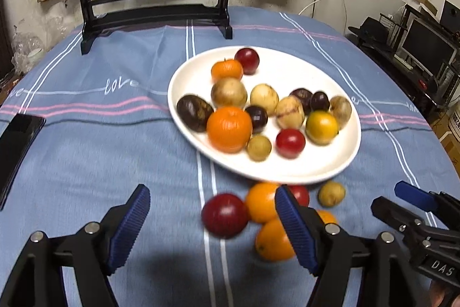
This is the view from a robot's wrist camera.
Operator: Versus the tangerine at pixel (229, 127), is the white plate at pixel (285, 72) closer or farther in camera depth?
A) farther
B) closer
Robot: A
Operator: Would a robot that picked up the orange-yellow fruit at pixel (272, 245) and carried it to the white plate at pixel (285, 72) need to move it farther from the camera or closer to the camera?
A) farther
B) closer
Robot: A
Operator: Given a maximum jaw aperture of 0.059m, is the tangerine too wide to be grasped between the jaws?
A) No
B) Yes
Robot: A
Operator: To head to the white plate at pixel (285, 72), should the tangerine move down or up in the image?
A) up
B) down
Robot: A
